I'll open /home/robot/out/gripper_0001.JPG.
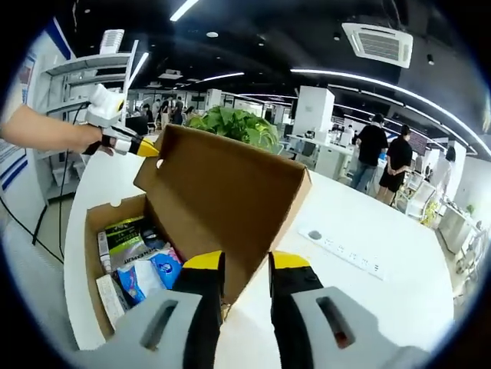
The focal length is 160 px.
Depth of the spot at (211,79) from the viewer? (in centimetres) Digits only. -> 533.6
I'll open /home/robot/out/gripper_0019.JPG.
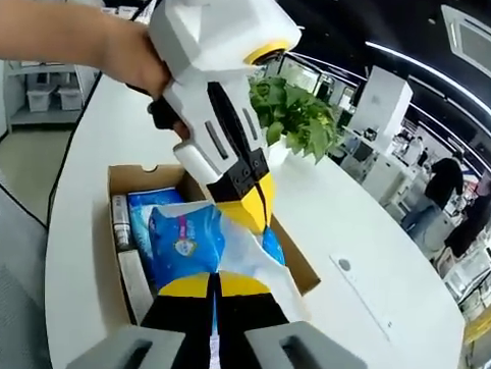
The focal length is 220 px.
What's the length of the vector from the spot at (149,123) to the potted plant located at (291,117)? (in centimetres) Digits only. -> 50.3
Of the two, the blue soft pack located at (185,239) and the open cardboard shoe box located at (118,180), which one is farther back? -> open cardboard shoe box
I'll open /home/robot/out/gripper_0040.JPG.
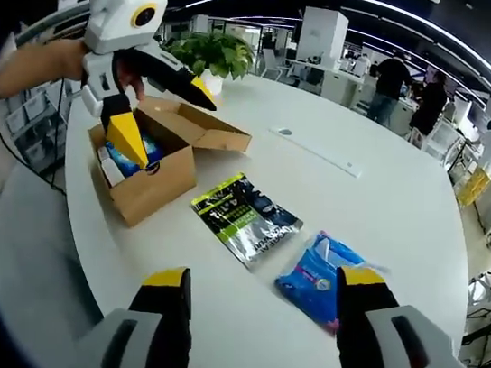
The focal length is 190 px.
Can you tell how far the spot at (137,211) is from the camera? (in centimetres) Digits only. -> 27.1
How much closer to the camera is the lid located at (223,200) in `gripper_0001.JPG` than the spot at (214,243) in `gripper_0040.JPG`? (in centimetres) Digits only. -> 8.6
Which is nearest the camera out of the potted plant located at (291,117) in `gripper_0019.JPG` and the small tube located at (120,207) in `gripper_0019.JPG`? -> small tube
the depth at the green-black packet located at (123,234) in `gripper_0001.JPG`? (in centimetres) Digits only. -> 24.7
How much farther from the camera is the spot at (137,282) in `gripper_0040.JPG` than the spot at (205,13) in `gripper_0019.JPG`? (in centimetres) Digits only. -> 12.8
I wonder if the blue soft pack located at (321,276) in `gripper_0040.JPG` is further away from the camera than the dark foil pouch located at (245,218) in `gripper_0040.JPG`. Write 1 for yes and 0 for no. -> 0
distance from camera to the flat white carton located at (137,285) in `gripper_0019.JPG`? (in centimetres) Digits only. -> 20.6
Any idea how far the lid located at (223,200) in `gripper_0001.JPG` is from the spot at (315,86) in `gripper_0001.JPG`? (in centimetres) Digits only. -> 590.6
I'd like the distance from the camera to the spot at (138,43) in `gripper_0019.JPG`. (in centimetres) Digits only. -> 10.4
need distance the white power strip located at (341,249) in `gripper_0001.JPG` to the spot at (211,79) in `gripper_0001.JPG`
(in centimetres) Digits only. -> 669.5
